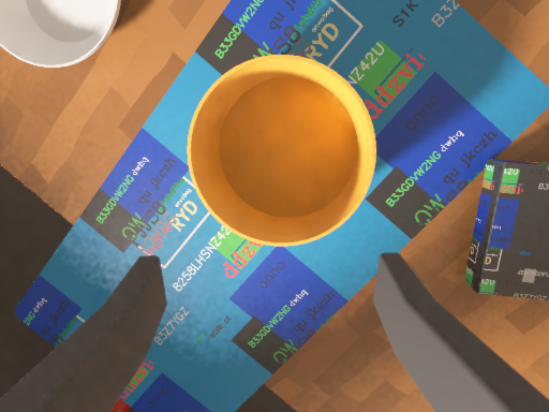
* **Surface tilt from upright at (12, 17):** 49°
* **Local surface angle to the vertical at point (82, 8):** 90°
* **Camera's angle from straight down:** 14°
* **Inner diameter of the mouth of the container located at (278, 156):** 111 millimeters
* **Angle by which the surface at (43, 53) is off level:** 45°
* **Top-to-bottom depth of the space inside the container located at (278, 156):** 62 millimeters
